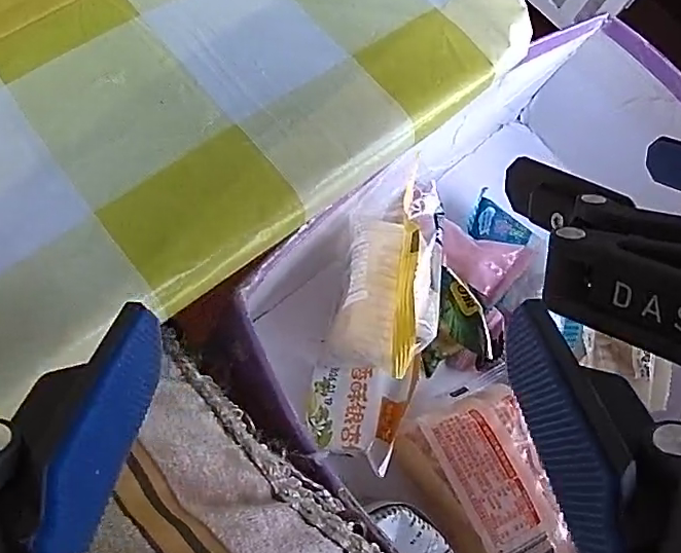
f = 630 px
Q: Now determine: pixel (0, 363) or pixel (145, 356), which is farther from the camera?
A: Pixel (0, 363).
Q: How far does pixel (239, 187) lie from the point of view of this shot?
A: 192 mm.
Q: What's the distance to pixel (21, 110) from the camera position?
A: 177 mm.
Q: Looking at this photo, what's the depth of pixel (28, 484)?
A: 73 mm.
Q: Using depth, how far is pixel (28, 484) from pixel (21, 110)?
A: 143 mm.
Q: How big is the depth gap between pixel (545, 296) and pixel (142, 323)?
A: 33 mm.
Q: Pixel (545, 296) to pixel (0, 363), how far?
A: 139 mm.
